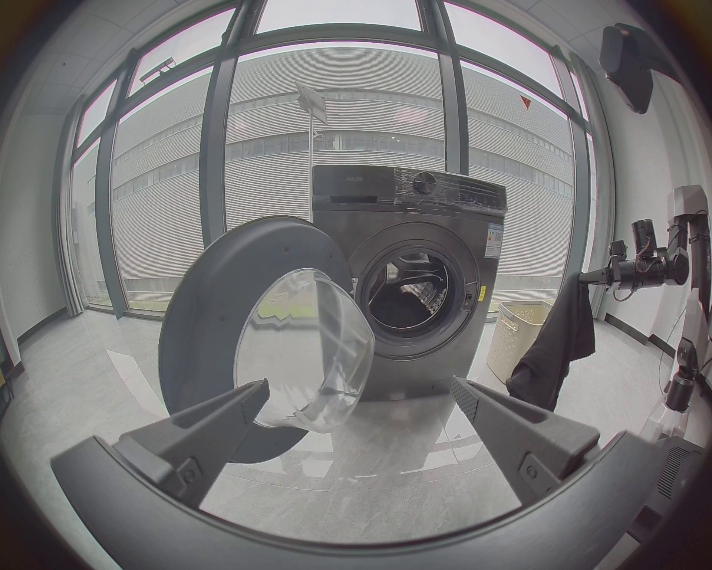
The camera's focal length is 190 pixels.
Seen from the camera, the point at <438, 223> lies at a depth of 49.9 cm.
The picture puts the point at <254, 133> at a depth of 91.1 cm.
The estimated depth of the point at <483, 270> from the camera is 55.0 cm.
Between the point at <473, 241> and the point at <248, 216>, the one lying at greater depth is the point at <248, 216>.
